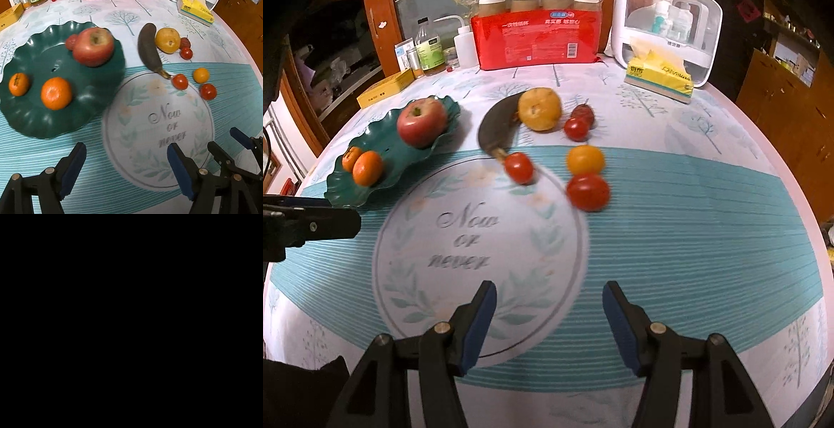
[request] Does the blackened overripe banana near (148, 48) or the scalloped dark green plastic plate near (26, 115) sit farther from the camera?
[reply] The blackened overripe banana
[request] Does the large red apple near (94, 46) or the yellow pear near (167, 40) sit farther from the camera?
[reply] The yellow pear
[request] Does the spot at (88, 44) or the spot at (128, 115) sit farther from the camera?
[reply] The spot at (128, 115)
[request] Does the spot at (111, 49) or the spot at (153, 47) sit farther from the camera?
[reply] The spot at (153, 47)
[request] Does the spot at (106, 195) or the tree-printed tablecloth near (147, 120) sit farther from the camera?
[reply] The tree-printed tablecloth near (147, 120)
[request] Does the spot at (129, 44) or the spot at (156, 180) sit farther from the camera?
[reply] The spot at (129, 44)
